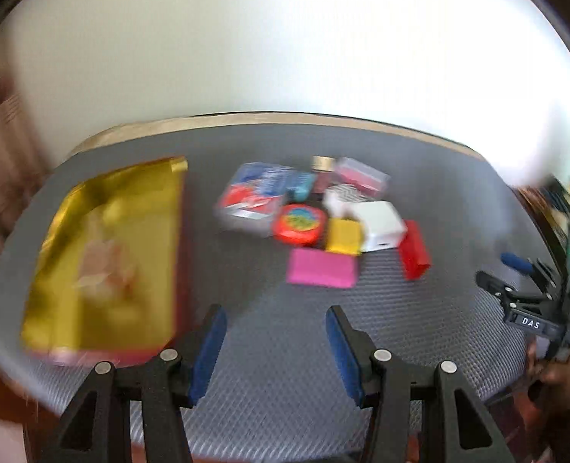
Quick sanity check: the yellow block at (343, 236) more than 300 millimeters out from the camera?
no

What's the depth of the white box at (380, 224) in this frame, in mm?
approximately 252 millimeters

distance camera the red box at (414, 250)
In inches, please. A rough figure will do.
approximately 9 inches

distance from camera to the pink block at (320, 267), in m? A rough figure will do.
approximately 0.23 meters

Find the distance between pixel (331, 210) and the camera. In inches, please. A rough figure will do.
approximately 11 inches

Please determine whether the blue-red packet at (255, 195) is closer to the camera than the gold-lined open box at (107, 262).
no

